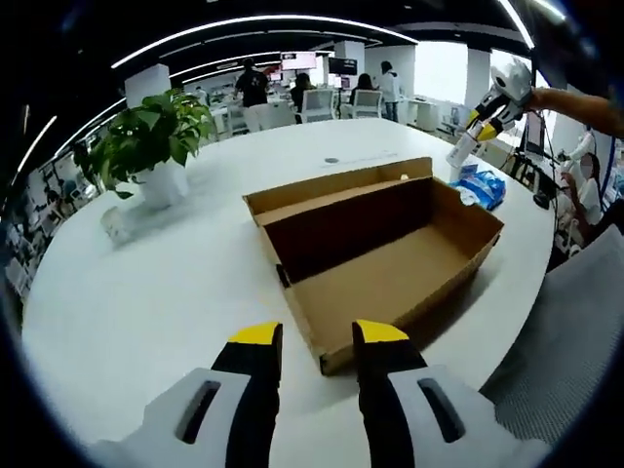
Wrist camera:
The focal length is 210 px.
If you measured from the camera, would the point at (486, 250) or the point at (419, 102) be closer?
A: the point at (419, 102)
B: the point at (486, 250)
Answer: B
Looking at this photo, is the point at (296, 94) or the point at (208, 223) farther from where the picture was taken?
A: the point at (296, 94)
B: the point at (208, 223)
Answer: A
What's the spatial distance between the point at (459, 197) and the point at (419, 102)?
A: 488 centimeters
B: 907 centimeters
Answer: A
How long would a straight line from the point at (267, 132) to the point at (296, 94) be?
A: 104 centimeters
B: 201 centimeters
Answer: B
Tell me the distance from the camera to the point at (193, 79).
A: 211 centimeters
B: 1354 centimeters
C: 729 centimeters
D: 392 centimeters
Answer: D
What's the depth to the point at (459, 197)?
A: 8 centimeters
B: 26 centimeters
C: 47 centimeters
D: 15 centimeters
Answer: B
